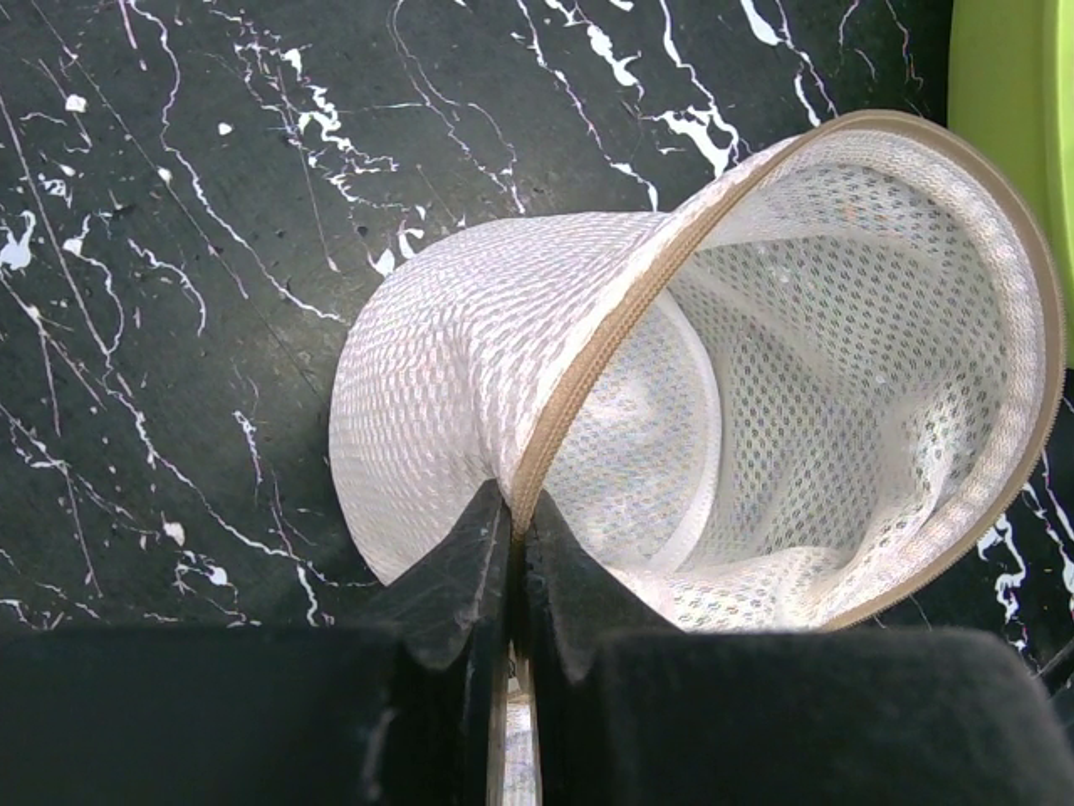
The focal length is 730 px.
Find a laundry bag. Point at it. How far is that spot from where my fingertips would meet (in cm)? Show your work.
Where the fingertips would meet: pixel (517, 501), depth ≈ 14.9 cm
Laundry bag: pixel (755, 365), depth ≈ 24.4 cm
Forward = object depth - fingertip depth = 24.4 - 14.9 = 9.5 cm
Right of the fingertips ≈ 7.9 cm
Down from the fingertips ≈ -3.4 cm
Total distance = √(forward² + right² + down²) = √(9.5² + 7.9² + (-3.4)²) = 12.8 cm
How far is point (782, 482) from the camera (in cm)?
23.9
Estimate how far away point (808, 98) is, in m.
0.32
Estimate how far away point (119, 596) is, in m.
0.26
